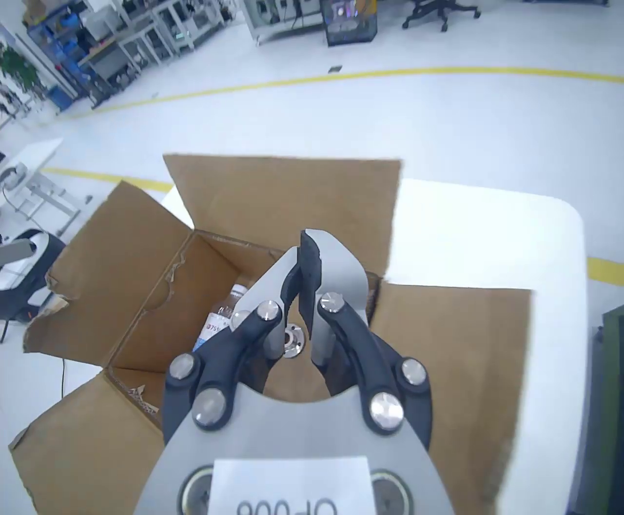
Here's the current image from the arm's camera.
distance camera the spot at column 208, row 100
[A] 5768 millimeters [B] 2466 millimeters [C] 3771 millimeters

[B]

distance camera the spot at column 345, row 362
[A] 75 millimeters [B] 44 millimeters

[A]

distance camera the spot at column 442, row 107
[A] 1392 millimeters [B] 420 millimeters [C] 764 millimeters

[A]

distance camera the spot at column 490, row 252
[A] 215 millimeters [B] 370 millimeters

[B]

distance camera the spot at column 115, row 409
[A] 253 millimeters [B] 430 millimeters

[A]

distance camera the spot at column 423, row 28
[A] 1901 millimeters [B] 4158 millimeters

[A]

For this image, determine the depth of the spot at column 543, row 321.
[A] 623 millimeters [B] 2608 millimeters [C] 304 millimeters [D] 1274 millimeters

[C]

